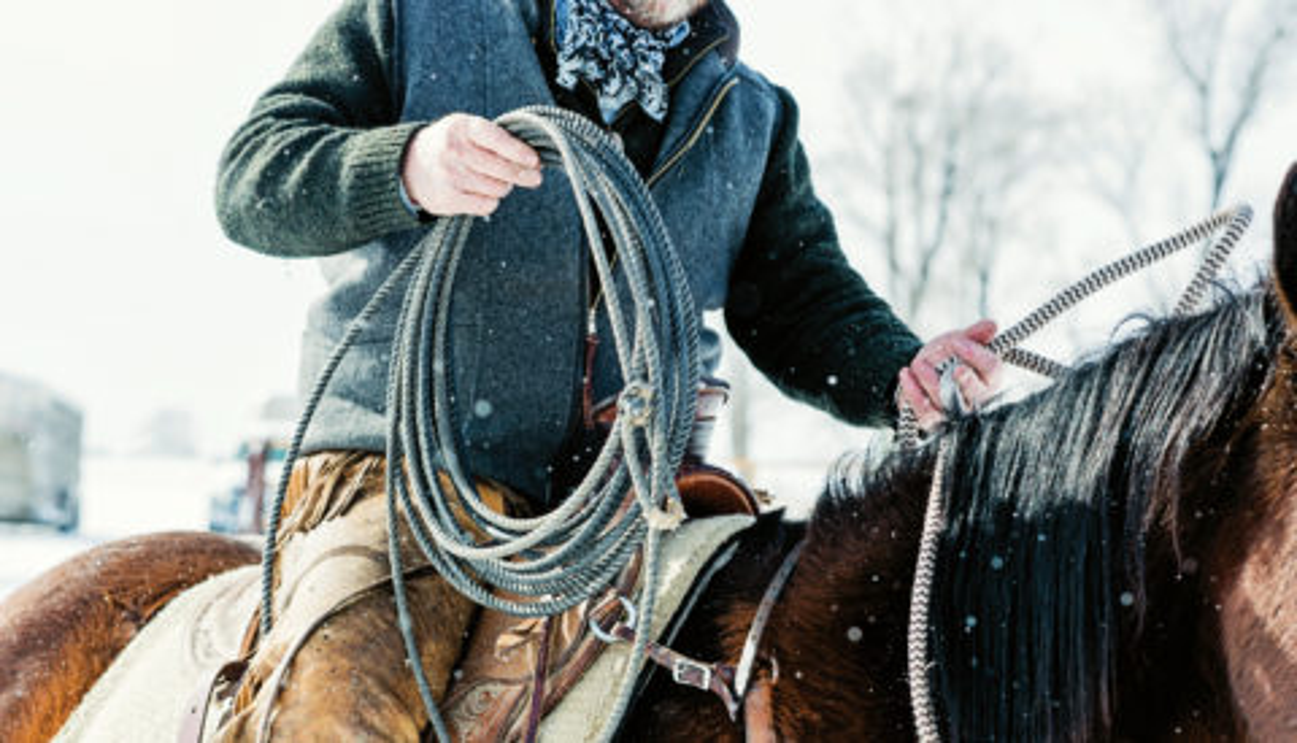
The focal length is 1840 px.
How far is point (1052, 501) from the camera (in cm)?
210.2
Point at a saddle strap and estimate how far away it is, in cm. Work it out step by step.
Pixel: (690, 671)
Opposite edges: (614, 628), (741, 701)
Size in the image = √((741 − 614)² + (701 − 628)²) = 146 px
True size ≈ 18.0 cm
Depth = focal length × true size ÷ size in the image = 1840 × 18.0 ÷ 146 = 226.8 cm
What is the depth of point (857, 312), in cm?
311.9
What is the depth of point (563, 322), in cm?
282.0
